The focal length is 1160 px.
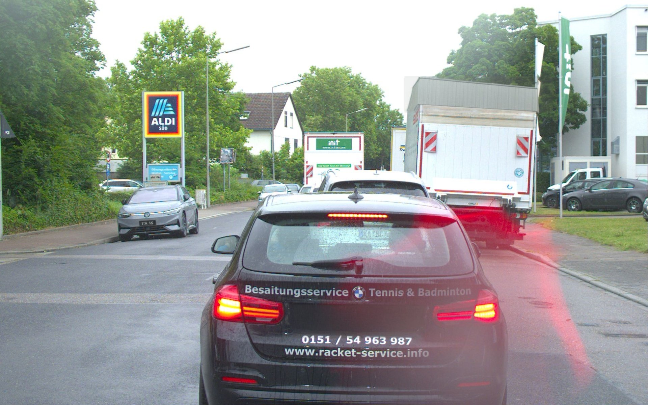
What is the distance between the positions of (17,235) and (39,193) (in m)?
4.55

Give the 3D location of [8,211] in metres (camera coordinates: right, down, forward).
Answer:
(-7.97, 0.32, 29.45)

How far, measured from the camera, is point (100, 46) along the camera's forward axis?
148ft

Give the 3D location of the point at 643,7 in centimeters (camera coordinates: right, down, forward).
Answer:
(2123, -1254, 7638)

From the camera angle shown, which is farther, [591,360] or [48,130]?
[48,130]

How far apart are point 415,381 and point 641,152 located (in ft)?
242

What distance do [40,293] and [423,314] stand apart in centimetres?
1057

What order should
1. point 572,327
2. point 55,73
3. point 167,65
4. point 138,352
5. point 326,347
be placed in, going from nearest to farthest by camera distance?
1. point 326,347
2. point 138,352
3. point 572,327
4. point 55,73
5. point 167,65

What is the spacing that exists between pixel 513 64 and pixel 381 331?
73.2 metres

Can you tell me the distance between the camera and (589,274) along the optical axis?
20.0 meters

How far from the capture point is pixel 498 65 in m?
77.7

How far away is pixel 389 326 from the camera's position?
5969 millimetres

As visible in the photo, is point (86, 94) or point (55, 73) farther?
point (86, 94)

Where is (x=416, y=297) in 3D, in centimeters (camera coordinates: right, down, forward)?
(48, 50, 583)

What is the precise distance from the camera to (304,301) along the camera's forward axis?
235 inches

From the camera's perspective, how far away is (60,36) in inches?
1310

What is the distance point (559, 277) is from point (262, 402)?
557 inches

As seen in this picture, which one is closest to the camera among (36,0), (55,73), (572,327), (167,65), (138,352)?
(138,352)

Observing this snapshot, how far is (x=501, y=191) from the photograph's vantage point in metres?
24.9

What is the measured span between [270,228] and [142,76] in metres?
67.9

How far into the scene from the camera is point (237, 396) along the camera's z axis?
19.5 ft

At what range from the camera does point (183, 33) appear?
2910 inches

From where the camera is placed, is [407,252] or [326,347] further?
[407,252]
